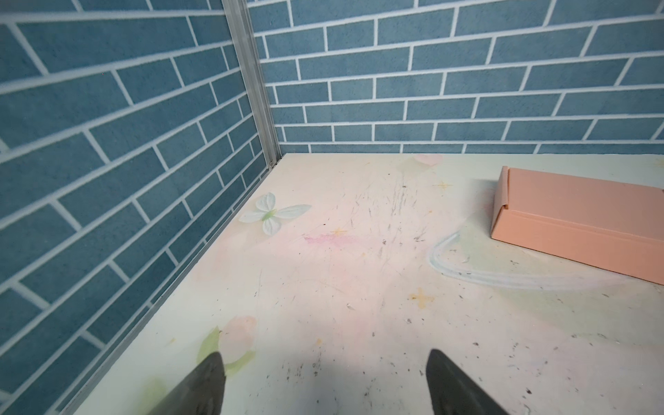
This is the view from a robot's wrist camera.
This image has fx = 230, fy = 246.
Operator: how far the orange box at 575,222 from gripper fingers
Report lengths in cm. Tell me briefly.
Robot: 31 centimetres.
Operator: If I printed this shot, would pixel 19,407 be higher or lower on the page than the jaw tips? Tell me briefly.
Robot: In the shot, pixel 19,407 appears lower than the jaw tips.
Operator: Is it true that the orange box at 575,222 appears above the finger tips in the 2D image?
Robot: Yes.
